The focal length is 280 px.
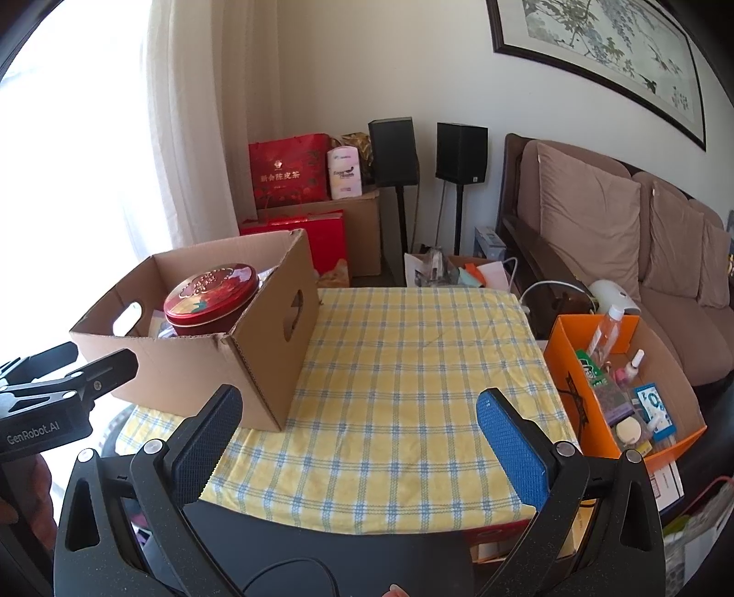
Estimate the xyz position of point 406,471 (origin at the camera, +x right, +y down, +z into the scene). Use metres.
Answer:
(0.045, 0.157, 0.231)

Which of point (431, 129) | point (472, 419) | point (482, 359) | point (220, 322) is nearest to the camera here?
point (220, 322)

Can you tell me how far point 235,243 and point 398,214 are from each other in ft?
2.29

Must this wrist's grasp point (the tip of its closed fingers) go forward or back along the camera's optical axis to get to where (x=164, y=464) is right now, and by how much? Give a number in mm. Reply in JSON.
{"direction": "back", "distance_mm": 75}

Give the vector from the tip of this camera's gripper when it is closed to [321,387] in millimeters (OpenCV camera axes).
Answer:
(-47, 64, 202)

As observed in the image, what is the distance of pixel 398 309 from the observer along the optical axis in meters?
0.46

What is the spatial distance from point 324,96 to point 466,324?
1.06 metres

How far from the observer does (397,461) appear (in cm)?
24.0

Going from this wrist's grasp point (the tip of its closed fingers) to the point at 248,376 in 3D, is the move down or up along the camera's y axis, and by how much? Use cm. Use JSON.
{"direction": "down", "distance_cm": 2.6}

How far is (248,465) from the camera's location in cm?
24.1

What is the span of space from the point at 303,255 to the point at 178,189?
307 millimetres

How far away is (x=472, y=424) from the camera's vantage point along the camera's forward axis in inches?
10.51

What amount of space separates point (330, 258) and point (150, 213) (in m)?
0.50

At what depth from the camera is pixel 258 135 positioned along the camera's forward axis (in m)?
0.78

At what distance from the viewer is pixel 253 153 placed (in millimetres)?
704

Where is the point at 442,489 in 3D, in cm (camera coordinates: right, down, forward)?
(7.6, 16.7, 20.9)

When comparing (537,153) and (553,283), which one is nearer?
(553,283)

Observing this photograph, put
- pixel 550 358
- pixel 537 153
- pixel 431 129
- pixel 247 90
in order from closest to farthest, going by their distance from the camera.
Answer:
pixel 550 358 < pixel 247 90 < pixel 537 153 < pixel 431 129

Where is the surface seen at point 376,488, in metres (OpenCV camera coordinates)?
(0.016, 0.167, 0.217)

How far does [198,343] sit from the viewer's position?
0.21 metres

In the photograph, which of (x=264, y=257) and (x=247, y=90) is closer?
(x=264, y=257)

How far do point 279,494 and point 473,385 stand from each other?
248 millimetres

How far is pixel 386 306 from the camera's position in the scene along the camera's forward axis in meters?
0.47

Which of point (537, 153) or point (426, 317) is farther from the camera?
point (537, 153)

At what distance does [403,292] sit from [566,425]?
1.135ft

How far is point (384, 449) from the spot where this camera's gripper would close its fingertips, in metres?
0.17

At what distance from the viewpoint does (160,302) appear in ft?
1.54
